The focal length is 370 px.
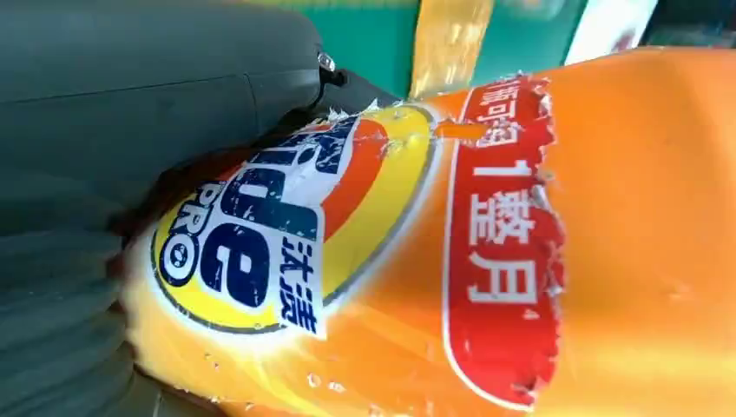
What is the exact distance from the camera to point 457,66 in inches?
16.84

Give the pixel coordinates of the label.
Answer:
(253, 244)

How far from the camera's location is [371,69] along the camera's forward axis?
0.352 metres
